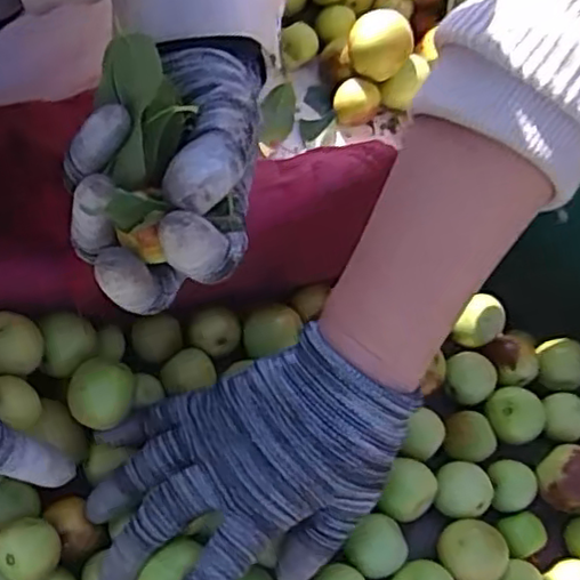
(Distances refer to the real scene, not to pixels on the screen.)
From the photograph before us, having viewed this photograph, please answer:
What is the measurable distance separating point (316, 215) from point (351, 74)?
160 millimetres

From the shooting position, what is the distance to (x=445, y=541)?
1.267 ft

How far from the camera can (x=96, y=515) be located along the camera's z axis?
0.333 meters

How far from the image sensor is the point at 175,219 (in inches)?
9.69

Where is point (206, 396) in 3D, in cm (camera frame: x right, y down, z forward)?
(-4.3, 5.5, 35.3)

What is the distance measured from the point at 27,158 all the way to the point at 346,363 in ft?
0.734

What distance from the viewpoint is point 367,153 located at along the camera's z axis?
397 mm

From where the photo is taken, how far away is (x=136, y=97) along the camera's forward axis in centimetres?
27.6

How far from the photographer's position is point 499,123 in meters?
0.310

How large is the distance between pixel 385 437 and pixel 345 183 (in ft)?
0.460

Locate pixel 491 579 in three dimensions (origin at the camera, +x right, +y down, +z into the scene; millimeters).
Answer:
(107, 156, 379)

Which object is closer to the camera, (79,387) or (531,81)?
(531,81)

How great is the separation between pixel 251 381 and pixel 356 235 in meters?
0.115

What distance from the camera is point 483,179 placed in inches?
12.60

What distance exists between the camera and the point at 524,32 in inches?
11.90

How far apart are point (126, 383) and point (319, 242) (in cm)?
14.1

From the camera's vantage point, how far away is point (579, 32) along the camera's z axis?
0.300 metres

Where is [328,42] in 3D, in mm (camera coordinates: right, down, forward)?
(22, -169, 536)

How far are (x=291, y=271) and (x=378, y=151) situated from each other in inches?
3.22
